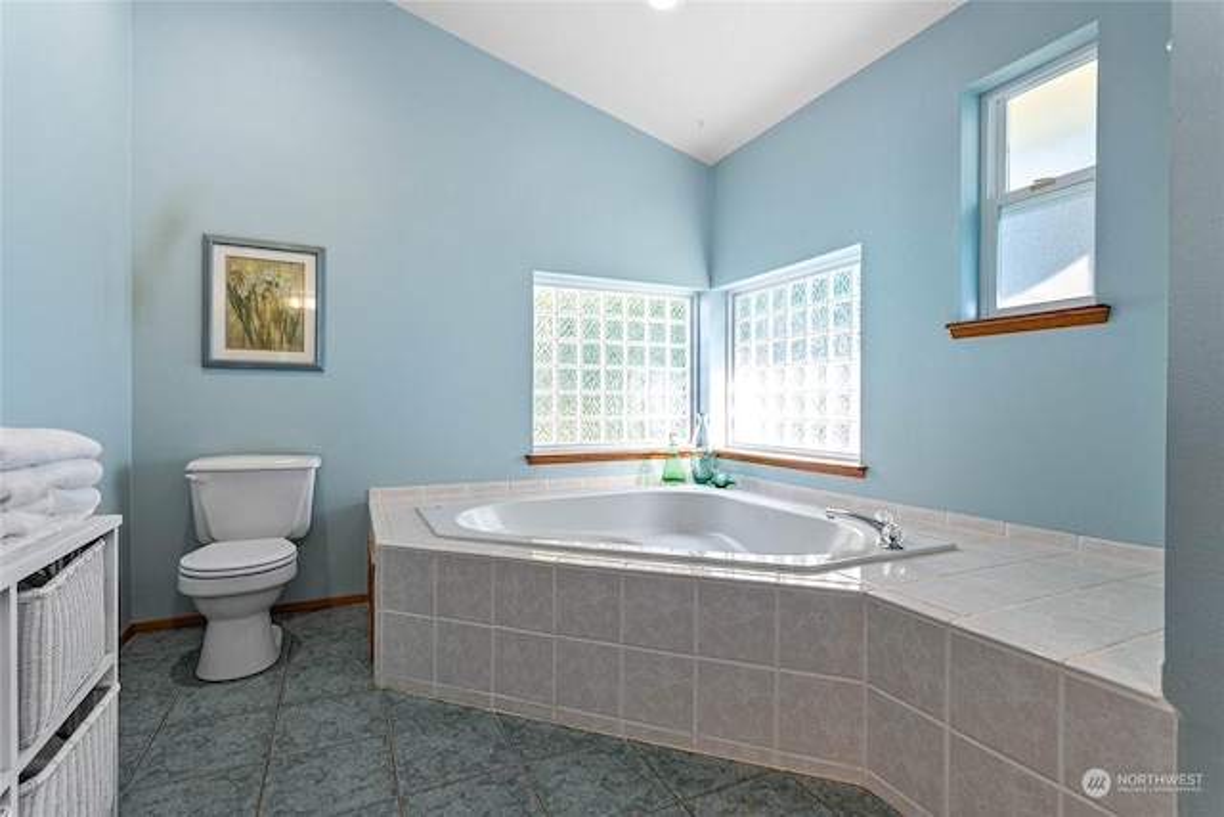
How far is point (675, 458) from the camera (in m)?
3.188
